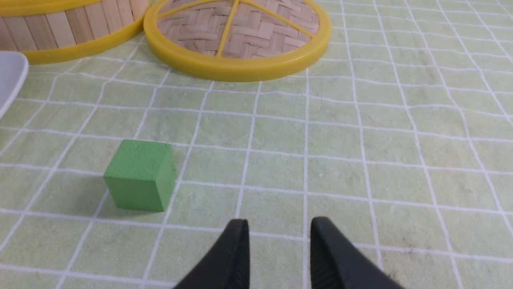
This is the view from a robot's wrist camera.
- the green cube at (139, 176) grasp width: 4.9 centimetres
- the green cube at (139, 176) depth estimate: 23.1 centimetres
